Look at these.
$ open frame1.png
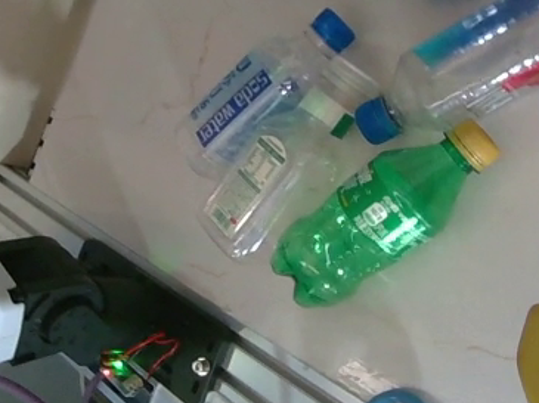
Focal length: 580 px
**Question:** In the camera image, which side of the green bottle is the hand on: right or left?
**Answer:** left

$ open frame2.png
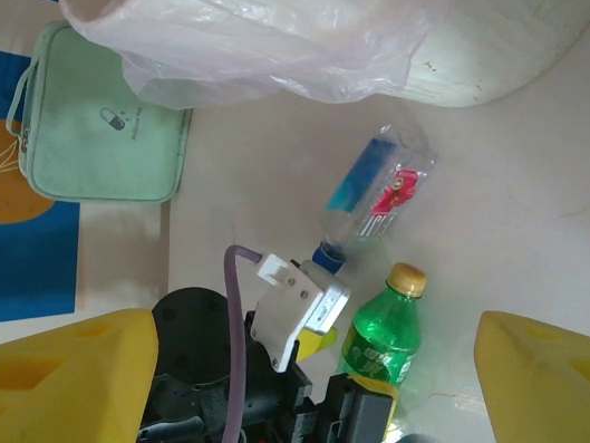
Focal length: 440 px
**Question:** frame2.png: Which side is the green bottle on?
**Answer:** right

